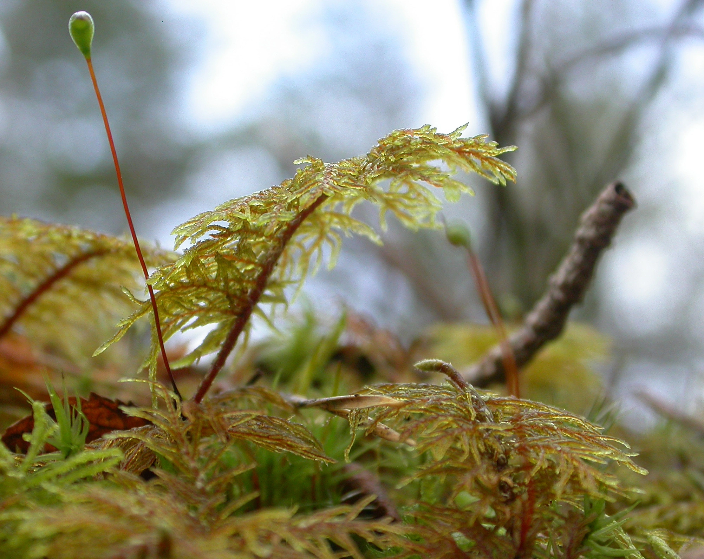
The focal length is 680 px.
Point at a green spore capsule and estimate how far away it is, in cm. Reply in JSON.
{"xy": [82, 32], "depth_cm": 3.7}
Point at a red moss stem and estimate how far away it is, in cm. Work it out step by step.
Pixel: (131, 224)
Edges: (89, 58), (179, 398)
Size in pixels = sqrt((179 - 89)**2 + (398 - 58)**2) = 352 px
True size ~ 1.9 cm
Distance = focal length * true size / size in pixels = 680 * 1.9 / 352 = 3.7 cm
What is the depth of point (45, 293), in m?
0.06
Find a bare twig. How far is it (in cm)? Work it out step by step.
Pixel: (561, 287)
Edges: (486, 385), (627, 191)
Size in pixels = sqrt((627 - 486)**2 + (385 - 191)**2) = 240 px
True size ~ 1.8 cm
Distance = focal length * true size / size in pixels = 680 * 1.8 / 240 = 5.1 cm
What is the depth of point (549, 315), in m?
0.06
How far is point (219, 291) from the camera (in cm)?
3.9
